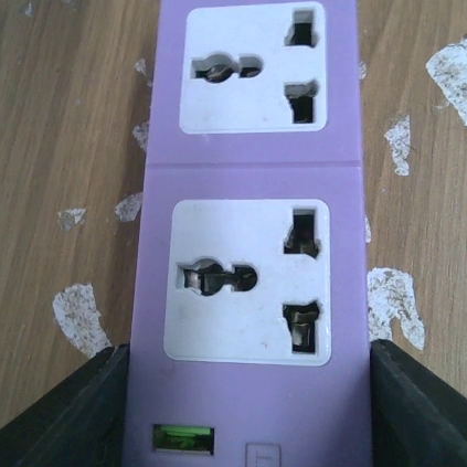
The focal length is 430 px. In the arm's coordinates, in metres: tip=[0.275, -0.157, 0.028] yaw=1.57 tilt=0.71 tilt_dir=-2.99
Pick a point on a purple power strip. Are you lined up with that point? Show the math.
Purple power strip: at (284, 421)
Spot straight below the gripper: (248, 371)
Gap right in the image ≈ 0.008 m
Gap up in the image ≈ -0.008 m
Image right, in the arm's axes = (cos(yaw), sin(yaw)) = (cos(1.57), sin(1.57)) = (0.001, 1.000)
Image up, in the arm's axes = (-sin(yaw), cos(yaw)) = (-1.000, 0.001)
Move = gap right * image right + gap up * image up = 0.008 * (0.001, 1.000) + (-0.008) * (-1.000, 0.001) = (0.008, 0.008) m
Target = tip + move = (0.275, -0.157) + (0.008, 0.008) = (0.283, -0.149) m
Length of the move = sqrt(0.008^2 + 0.008^2) = 0.011 m
Lined up (within 0.02 m)? 0.011 < 0.02, so yes
